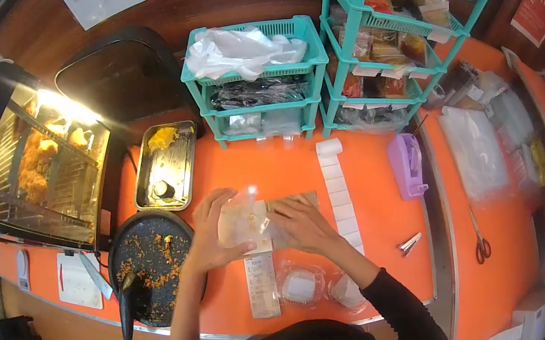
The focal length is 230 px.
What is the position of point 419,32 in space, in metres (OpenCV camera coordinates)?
(0.312, -0.303, 0.345)

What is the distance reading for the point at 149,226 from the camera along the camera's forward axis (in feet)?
1.993

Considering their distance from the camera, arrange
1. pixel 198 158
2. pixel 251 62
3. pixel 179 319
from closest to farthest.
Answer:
pixel 179 319 → pixel 251 62 → pixel 198 158

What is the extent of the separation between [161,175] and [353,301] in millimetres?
706

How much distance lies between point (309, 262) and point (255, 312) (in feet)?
0.673

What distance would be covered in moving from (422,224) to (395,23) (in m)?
0.580

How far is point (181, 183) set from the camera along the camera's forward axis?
701 millimetres

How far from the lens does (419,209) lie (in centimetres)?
63.1

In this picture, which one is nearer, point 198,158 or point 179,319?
point 179,319

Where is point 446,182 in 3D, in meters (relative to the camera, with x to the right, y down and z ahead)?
(0.537, 0.022, 0.558)

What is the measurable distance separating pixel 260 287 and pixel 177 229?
287 mm

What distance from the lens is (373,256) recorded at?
0.593 m

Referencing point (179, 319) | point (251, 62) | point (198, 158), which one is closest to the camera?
point (179, 319)

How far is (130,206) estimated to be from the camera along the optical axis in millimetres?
661

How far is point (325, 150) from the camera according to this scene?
69.0 cm

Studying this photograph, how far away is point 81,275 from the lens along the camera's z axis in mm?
559

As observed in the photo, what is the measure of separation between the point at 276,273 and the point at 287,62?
20.20 inches

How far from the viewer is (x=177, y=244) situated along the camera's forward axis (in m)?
0.587

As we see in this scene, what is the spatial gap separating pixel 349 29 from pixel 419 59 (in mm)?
258

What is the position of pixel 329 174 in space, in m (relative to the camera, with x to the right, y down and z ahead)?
(0.177, 0.013, 0.694)

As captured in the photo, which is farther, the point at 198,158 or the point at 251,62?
the point at 198,158

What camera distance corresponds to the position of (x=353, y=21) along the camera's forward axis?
33.3 cm
